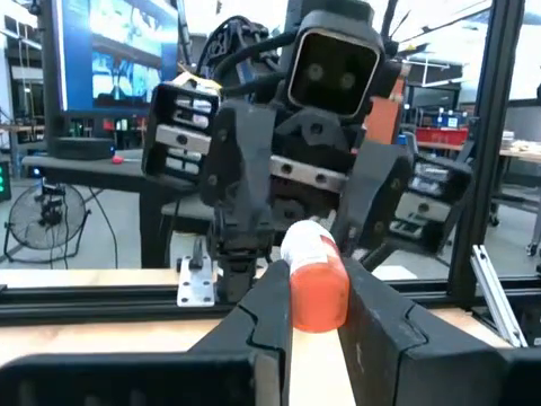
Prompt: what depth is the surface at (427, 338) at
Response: 6.0 centimetres

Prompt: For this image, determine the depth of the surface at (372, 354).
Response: 7.1 centimetres

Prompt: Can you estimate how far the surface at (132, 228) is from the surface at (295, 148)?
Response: 344.8 centimetres

